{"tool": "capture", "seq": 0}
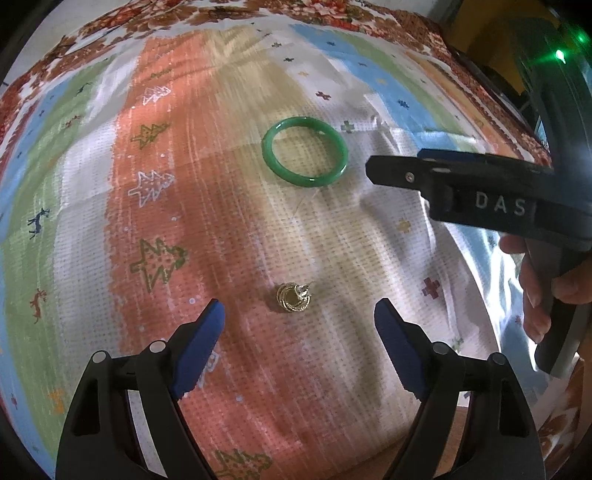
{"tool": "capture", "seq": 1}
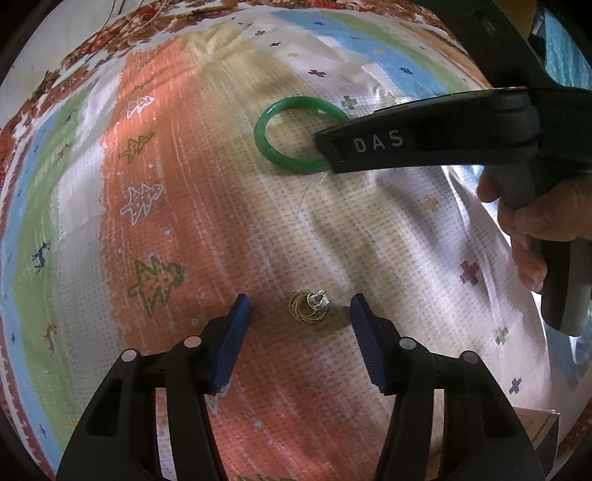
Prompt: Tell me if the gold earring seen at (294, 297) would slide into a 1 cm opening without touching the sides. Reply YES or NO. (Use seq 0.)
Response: NO

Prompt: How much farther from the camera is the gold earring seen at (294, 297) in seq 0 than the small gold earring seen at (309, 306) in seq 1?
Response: 2.4 cm

